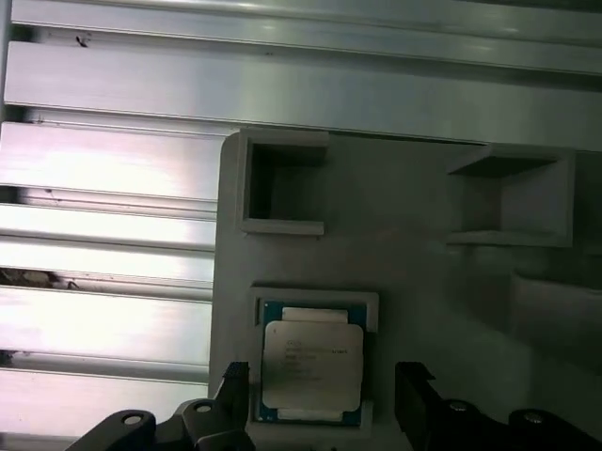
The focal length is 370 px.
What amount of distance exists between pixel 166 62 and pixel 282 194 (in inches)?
3.46

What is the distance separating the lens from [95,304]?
181 millimetres

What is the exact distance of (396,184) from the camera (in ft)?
0.579

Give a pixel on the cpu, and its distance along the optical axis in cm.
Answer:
[311,362], 16.0 cm

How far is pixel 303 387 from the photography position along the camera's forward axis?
16.0cm

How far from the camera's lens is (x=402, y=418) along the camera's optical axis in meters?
0.141

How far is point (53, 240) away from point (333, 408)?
0.155m

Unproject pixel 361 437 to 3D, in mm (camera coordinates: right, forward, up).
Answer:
(28, 164, -91)

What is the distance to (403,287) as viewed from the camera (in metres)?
0.176

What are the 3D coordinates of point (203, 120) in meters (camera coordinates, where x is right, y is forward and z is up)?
(-0.047, 0.181, 0.054)

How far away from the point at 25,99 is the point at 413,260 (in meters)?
0.204

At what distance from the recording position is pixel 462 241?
163 millimetres

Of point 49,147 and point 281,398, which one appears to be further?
point 49,147

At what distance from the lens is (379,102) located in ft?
0.598

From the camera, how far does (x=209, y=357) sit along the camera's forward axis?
6.90 inches

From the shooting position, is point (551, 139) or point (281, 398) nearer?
point (281, 398)

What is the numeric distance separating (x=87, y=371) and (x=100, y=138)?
11.5cm
